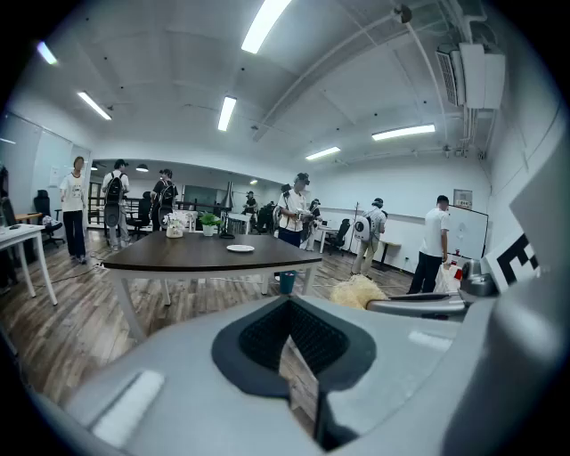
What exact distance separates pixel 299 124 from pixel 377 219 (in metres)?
2.998

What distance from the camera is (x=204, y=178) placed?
13.322 ft

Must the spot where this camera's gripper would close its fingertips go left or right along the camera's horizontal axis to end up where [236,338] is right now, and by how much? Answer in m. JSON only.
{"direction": "left", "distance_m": 0.033}

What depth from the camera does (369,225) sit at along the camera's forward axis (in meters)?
2.102

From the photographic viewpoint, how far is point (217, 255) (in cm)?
68.2

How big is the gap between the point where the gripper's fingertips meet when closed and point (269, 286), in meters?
1.790

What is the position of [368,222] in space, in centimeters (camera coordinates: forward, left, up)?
(209.0, -138.9, 12.6)

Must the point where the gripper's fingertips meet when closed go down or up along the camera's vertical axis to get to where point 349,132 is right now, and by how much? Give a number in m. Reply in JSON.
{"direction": "up", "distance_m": 2.514}

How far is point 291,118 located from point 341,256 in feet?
13.051

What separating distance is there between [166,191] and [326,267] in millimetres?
3482

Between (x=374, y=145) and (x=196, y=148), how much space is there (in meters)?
4.989

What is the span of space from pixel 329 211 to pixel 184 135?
5.189m

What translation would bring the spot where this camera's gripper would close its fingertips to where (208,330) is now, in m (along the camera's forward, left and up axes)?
(-0.055, 0.049, 0.000)

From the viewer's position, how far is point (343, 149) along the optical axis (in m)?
3.551

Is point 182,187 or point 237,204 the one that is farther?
point 237,204

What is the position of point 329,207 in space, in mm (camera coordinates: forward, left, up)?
(4623, -1506, 768)

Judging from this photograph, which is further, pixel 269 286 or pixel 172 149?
pixel 172 149

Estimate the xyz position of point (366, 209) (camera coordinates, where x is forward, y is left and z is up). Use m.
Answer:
(3.563, -2.319, 0.577)

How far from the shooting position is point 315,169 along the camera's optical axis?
5115 mm

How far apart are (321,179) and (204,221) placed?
4.764 metres

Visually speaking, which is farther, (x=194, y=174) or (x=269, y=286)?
(x=194, y=174)

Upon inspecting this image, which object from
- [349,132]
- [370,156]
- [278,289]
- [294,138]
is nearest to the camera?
[278,289]

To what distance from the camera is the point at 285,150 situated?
4574 mm

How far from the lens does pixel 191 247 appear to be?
0.729 meters

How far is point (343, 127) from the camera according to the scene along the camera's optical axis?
9.044ft

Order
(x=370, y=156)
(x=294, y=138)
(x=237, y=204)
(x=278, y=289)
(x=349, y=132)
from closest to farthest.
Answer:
(x=278, y=289) < (x=349, y=132) < (x=370, y=156) < (x=294, y=138) < (x=237, y=204)

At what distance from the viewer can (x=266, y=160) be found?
438.2 centimetres
